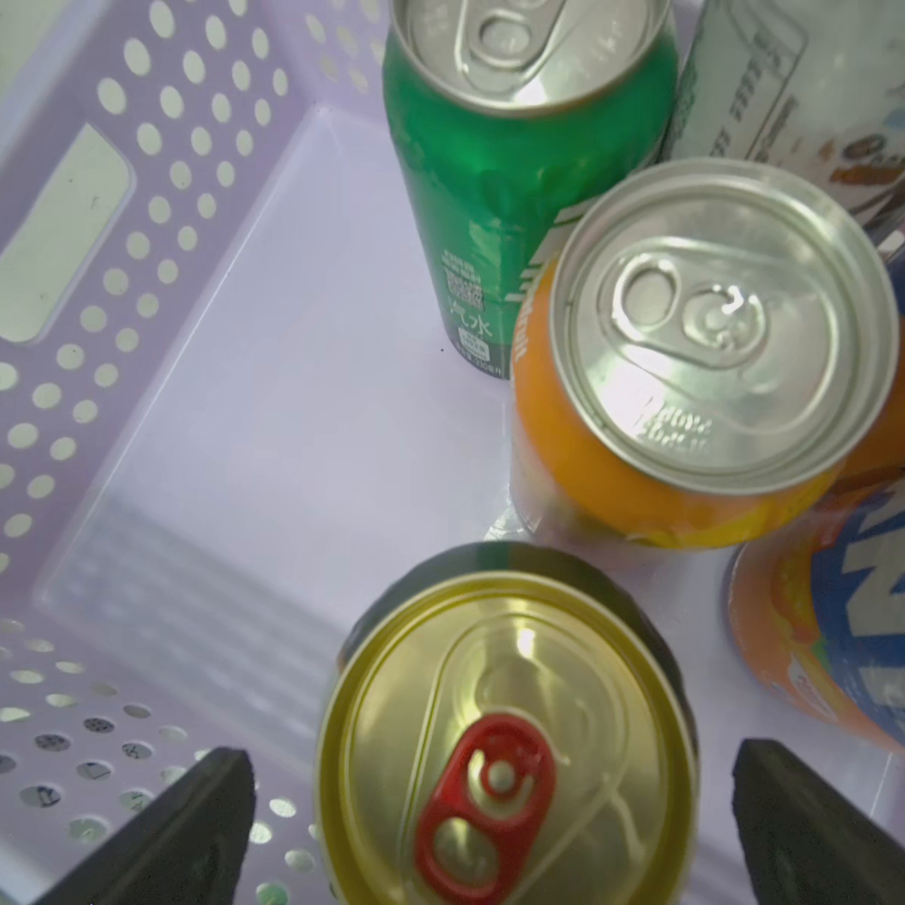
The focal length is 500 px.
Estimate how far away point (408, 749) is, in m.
0.077
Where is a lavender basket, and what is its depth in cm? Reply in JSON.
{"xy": [68, 523], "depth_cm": 20.6}
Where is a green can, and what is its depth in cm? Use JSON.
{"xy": [526, 89], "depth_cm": 9.3}
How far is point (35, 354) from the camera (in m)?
0.176
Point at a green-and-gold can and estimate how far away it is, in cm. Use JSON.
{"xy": [510, 752], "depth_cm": 7.5}
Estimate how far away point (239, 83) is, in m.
0.206
